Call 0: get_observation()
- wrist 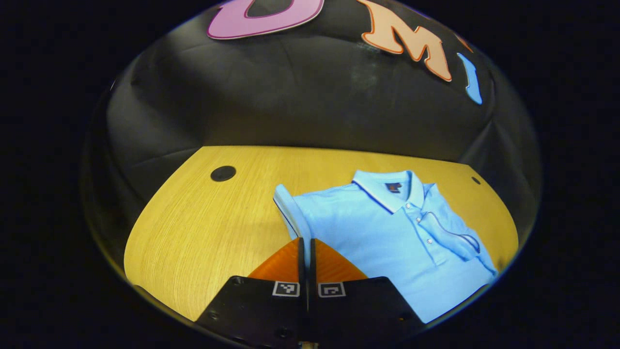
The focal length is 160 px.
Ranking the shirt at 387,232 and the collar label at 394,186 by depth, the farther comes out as the collar label.
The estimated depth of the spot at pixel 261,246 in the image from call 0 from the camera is 5.9 in.
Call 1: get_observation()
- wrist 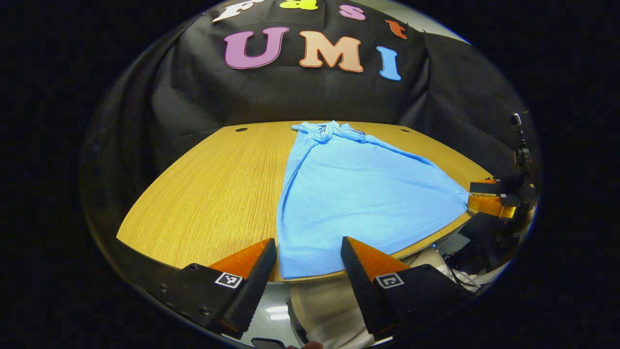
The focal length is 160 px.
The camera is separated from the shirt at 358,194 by 9.3 in.
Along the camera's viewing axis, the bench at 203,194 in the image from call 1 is 8.9 in out.
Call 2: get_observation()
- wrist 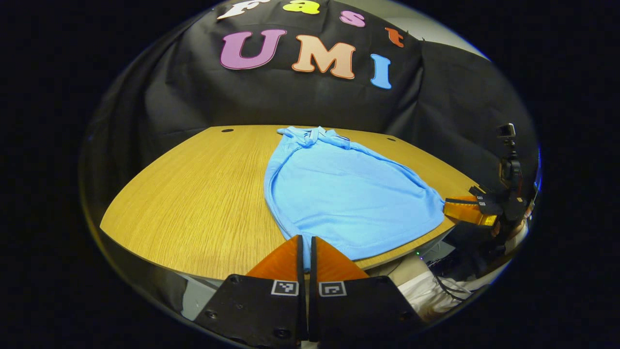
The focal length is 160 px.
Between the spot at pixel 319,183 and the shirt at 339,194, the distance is 1.7 in.
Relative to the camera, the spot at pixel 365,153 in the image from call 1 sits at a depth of 14.6 in.
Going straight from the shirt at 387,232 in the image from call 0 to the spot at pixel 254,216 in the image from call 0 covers 7.1 in.
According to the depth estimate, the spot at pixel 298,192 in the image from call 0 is 9.2 in from the camera.
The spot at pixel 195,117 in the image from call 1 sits 22.7 in from the camera.
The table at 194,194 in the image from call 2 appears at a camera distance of 7.9 in.
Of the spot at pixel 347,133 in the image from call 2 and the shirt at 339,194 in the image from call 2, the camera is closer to the shirt at 339,194 in the image from call 2.
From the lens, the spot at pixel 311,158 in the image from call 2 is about 14.2 in away.
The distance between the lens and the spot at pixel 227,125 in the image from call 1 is 26.4 in.
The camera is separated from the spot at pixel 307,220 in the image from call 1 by 7.5 in.
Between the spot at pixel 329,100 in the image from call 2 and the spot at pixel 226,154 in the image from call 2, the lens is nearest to the spot at pixel 226,154 in the image from call 2.
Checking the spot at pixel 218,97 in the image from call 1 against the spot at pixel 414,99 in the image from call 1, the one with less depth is the spot at pixel 218,97 in the image from call 1.
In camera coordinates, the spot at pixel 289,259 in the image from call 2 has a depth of 4.0 in.
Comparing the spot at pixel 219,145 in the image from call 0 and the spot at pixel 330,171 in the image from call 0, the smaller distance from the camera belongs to the spot at pixel 330,171 in the image from call 0.
